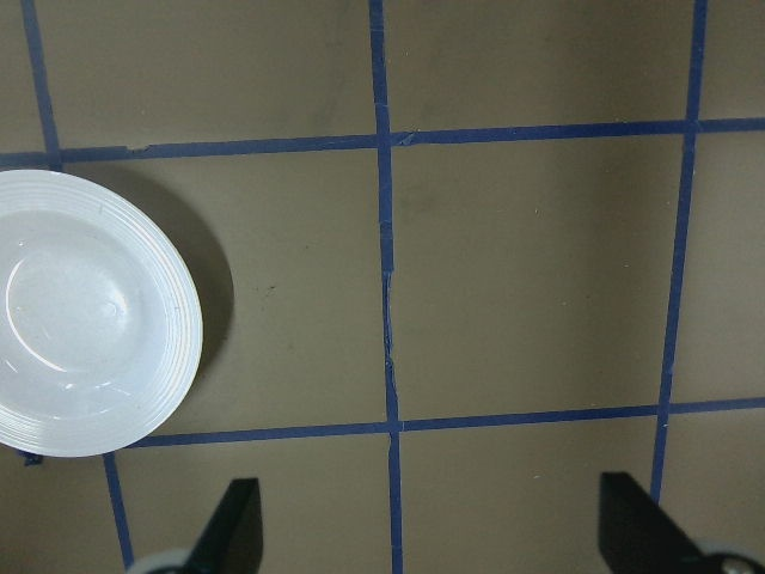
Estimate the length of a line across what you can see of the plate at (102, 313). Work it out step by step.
Physical size ≈ 20.7 cm
Edge pixels: (101, 187), (101, 452)
Size in pixels = 452 − 187 = 265 px
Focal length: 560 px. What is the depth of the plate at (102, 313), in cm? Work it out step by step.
Distance = focal length × physical size ÷ size in pixels = 560 × 20.7 ÷ 265 = 43.7 cm
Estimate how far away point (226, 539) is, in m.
0.12
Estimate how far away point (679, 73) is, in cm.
41.6
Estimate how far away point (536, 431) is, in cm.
48.8
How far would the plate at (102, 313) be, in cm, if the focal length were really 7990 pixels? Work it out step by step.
Distance = focal length × physical size ÷ size in pixels = 7990 × 20.7 ÷ 265 = 624.1 cm
